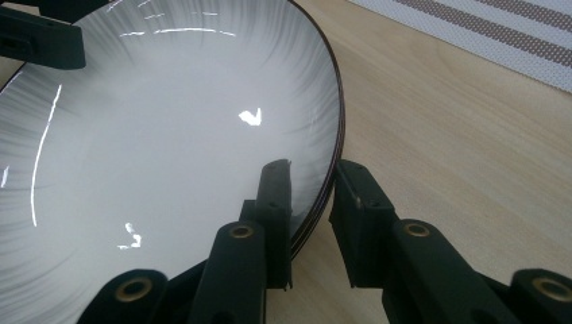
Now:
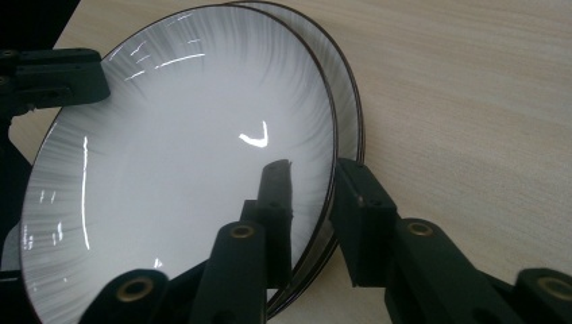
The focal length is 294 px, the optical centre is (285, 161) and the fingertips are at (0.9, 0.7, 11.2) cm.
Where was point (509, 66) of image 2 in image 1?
[485, 148]
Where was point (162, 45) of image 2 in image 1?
[161, 9]
